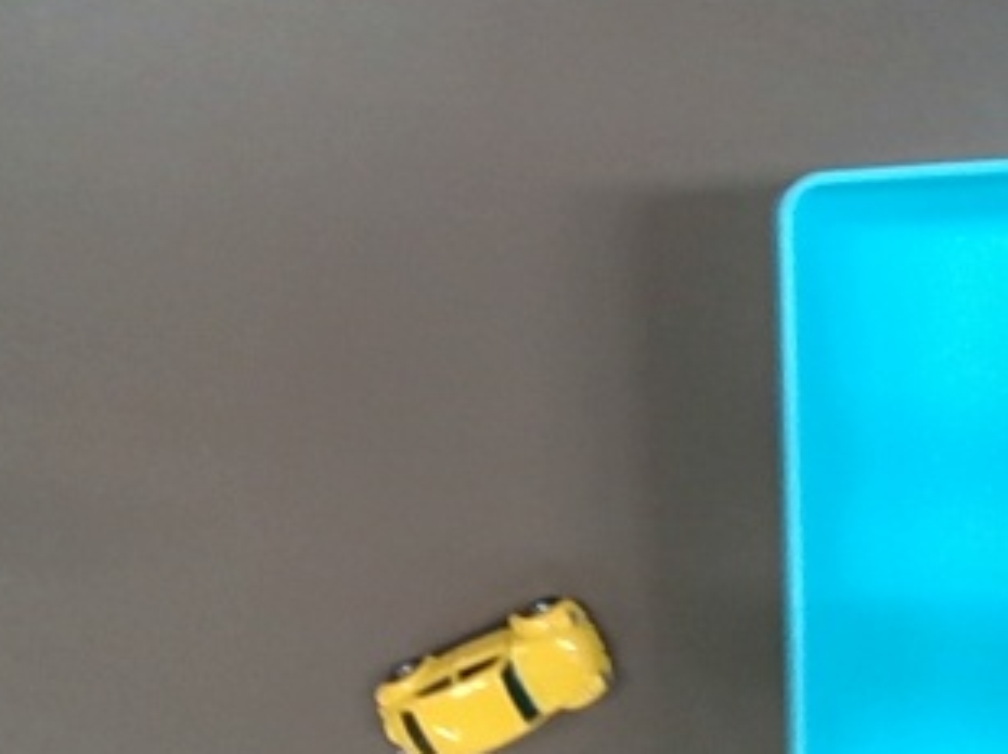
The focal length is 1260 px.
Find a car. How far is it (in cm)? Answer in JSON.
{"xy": [495, 684], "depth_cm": 54.2}
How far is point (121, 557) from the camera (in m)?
0.574
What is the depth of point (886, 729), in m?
0.568
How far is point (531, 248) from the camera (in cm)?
52.9
